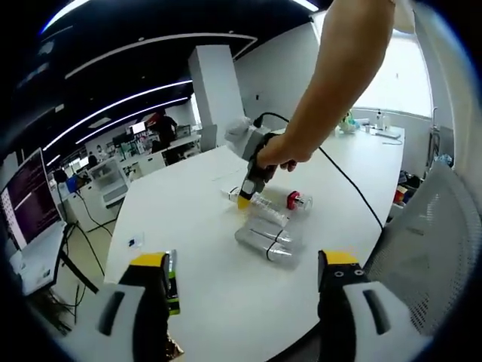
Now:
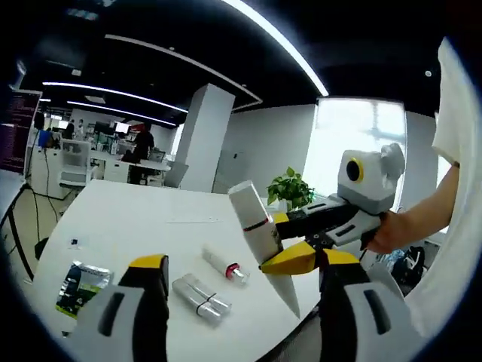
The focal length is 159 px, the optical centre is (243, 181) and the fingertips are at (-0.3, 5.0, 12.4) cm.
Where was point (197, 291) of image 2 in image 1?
[262, 234]
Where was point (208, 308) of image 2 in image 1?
[278, 250]
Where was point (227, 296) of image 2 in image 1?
[295, 230]
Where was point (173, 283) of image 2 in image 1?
[235, 234]
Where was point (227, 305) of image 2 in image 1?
[297, 239]
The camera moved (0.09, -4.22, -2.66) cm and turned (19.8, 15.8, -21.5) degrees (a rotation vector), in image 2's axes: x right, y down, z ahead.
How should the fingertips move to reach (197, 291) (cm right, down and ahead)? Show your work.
In image 1: (262, 234)
Lens distortion: too large to triangulate
Depth ≈ 24.7 cm
Right of the camera ≈ -9.0 cm
Down from the camera ≈ 21.6 cm
From the fingertips = (right, down, depth) - fingertips = (-9.0, 21.6, 24.7) - (-0.3, 5.0, 12.4) = (-8.7, 16.6, 12.3) cm
Would closing now pinch that exact spot? no
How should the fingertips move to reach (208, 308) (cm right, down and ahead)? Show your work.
In image 1: (278, 250)
Lens distortion: too large to triangulate
Depth ≈ 21.2 cm
Right of the camera ≈ -6.3 cm
Down from the camera ≈ 22.9 cm
From the fingertips = (right, down, depth) - fingertips = (-6.3, 22.9, 21.2) - (-0.3, 5.0, 12.4) = (-6.0, 17.9, 8.8) cm
Would closing now pinch that exact spot? no
